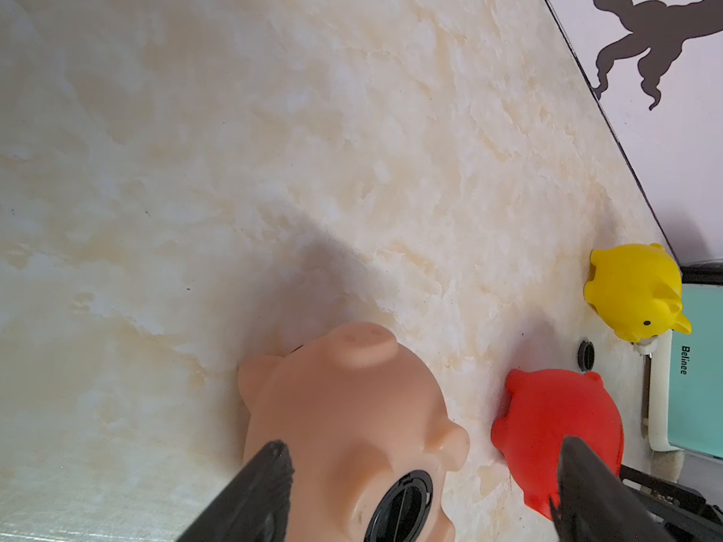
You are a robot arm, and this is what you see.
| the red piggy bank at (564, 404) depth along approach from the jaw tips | 19.1 centimeters |
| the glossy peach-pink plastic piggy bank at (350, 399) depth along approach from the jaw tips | 6.4 centimeters |
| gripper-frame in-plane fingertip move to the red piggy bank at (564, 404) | Right by 12.9 centimeters, down by 19.5 centimeters |
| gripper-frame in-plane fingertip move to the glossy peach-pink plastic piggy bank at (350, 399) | Left by 3.0 centimeters, down by 5.0 centimeters |
